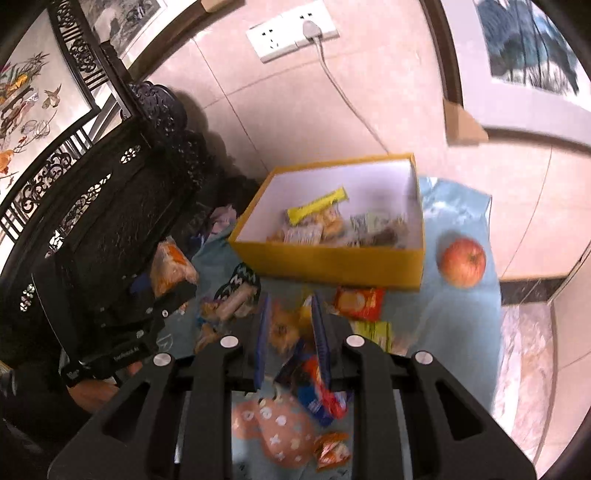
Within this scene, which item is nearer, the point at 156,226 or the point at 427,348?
the point at 427,348

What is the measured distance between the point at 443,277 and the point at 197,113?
2.243ft

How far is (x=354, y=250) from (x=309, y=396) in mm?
210

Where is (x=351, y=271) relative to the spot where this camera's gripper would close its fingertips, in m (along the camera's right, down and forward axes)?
(0.087, 0.008, 0.204)

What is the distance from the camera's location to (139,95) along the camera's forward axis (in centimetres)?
39.0

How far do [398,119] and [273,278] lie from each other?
1.394 feet

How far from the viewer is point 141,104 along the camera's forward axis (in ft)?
1.351

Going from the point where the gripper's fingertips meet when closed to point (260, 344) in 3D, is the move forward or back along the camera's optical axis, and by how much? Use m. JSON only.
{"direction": "back", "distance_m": 0.051}

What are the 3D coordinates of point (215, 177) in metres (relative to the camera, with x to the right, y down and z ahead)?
(-0.211, -0.174, 0.579)

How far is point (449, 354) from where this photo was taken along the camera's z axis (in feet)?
0.786

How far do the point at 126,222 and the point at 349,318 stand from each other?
53.4 centimetres

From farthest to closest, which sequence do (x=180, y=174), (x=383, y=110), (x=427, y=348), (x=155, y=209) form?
(x=180, y=174) > (x=155, y=209) > (x=383, y=110) > (x=427, y=348)

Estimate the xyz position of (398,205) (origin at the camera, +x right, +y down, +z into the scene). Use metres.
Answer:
(0.226, -0.077, 0.450)

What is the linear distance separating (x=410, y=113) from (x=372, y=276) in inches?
13.23

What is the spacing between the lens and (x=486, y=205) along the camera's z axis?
0.343m

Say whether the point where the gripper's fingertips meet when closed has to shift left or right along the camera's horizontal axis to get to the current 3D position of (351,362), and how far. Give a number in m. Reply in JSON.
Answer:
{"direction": "right", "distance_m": 0.019}

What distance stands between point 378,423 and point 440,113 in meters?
0.505

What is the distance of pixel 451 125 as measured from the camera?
0.318 m

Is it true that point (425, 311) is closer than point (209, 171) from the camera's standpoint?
Yes

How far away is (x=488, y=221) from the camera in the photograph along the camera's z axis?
34.5 centimetres

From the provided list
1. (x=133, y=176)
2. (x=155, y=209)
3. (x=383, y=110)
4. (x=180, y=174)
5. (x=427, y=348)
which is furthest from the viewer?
(x=180, y=174)

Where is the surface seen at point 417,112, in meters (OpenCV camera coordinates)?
(0.252, -0.261, 0.355)

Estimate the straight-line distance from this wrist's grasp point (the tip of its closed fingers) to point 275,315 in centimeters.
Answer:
26.1

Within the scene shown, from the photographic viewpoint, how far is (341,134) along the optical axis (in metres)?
0.461

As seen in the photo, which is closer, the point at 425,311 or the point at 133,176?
the point at 425,311

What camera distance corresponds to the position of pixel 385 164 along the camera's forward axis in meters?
0.403

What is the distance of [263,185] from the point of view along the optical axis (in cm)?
49.2
